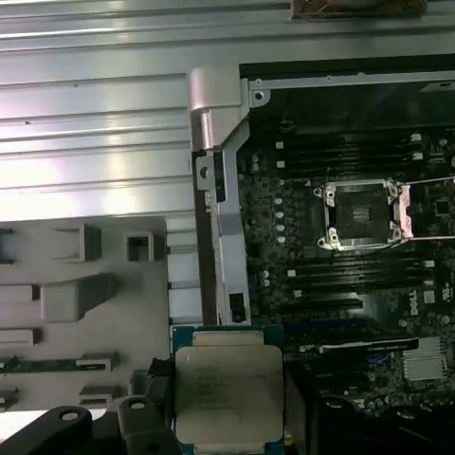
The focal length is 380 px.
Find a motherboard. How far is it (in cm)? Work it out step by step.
Pixel: (369, 251)
Edge pixels: (357, 132), (382, 411)
Apparent span = √((382 − 357)² + (411 − 132)²) = 280 px
Actual span ≈ 30.4 cm
Depth = focal length × actual span ÷ apparent span = 380 × 30.4 ÷ 280 = 41.3 cm
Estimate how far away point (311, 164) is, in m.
0.411
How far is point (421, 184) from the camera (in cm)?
41.3
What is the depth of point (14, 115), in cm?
42.7
